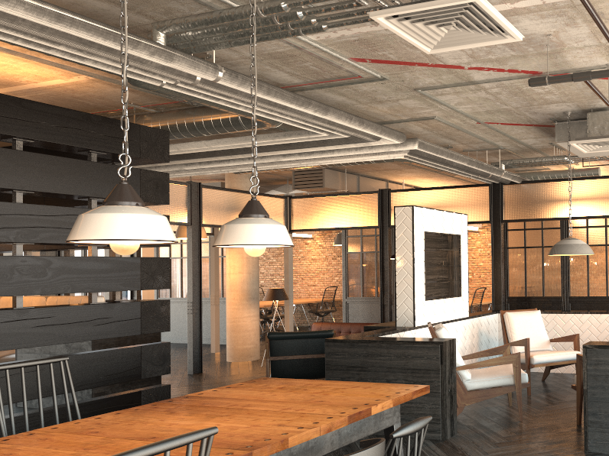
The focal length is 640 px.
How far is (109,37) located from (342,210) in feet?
23.7

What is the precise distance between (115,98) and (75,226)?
458cm

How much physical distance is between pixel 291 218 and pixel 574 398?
21.5 feet

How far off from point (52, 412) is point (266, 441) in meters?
3.60

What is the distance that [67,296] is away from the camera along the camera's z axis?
663 centimetres

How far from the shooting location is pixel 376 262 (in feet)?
39.0

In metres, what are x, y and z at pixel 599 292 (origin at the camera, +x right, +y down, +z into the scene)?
(4.47, 1.00, 9.23)

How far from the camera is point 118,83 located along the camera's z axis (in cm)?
648

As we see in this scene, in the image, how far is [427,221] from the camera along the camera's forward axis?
276 inches

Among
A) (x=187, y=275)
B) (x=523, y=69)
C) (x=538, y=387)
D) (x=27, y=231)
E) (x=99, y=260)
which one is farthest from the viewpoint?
(x=187, y=275)

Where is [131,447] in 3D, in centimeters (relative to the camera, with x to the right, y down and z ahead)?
(-60, 82, 271)

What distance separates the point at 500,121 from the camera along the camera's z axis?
23.0 feet

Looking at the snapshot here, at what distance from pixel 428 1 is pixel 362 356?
336 cm

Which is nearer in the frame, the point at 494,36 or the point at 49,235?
the point at 494,36

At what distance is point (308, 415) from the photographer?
9.75ft

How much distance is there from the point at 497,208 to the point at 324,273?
840 centimetres

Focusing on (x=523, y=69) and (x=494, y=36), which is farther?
(x=523, y=69)

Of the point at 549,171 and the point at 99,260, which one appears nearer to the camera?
the point at 99,260

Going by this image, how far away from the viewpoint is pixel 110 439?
287 centimetres

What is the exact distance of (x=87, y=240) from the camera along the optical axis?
8.75 feet

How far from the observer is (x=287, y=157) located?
25.4 feet

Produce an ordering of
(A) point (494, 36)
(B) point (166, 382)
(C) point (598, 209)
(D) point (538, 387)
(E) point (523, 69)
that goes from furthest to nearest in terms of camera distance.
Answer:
(B) point (166, 382) > (C) point (598, 209) > (D) point (538, 387) > (E) point (523, 69) > (A) point (494, 36)

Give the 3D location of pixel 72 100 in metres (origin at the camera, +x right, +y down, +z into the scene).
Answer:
(-2.05, -1.19, 7.24)
